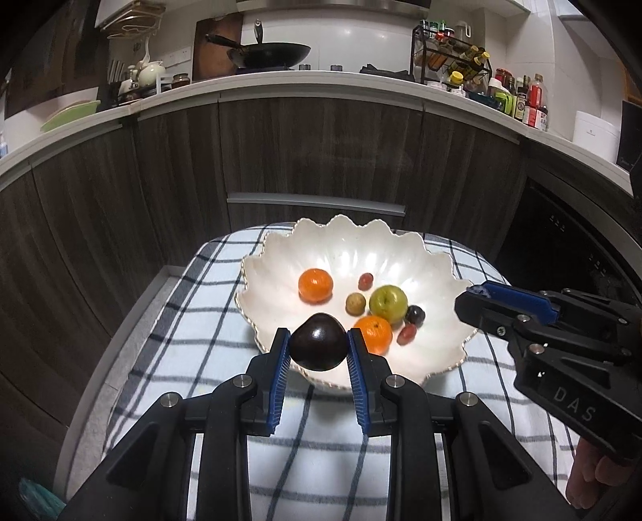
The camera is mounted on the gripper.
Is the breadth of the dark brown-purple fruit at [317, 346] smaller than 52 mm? Yes
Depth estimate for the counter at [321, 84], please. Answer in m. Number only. 0.515
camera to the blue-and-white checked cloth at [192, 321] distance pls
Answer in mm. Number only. 286
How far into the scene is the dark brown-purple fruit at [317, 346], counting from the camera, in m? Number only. 0.105
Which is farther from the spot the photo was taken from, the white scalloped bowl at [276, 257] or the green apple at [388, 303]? white scalloped bowl
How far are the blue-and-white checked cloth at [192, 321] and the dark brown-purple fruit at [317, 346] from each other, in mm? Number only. 246
